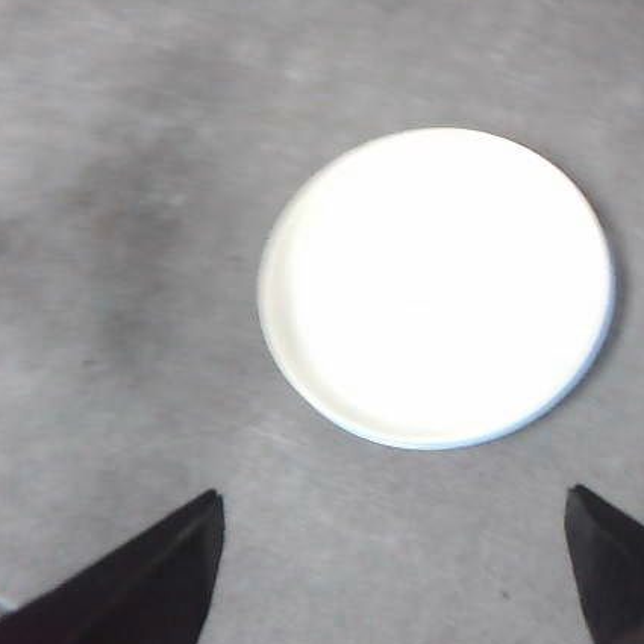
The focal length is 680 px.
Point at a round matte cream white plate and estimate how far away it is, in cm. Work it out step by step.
Position in the image: (437, 279)
Edge pixels: (316, 408), (556, 168)
Size in pixels = √((556 - 316)² + (408 - 168)²) = 339 px
Actual size ≈ 20.5 cm
Depth = focal length · actual size / size in pixels = 680 · 20.5 / 339 = 41.1 cm
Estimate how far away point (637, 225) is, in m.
0.419
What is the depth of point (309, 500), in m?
0.394
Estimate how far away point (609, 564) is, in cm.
10.1
